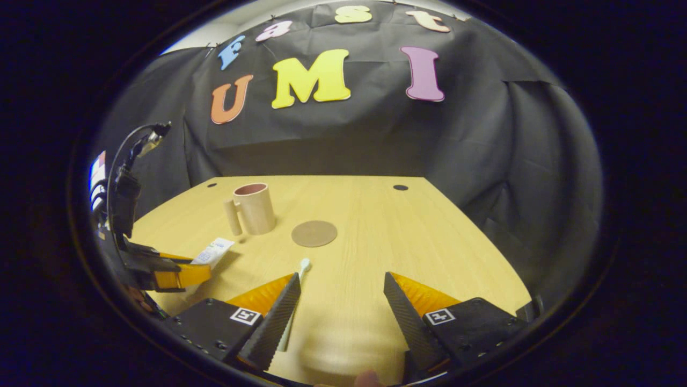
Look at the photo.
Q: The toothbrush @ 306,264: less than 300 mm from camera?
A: yes
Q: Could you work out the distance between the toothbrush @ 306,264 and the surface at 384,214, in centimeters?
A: around 24.9 cm
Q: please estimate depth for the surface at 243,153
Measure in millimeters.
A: around 756 mm
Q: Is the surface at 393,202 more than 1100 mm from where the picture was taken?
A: no
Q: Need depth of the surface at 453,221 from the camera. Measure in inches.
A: around 14.6 in
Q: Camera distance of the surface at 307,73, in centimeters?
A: around 56.4 cm
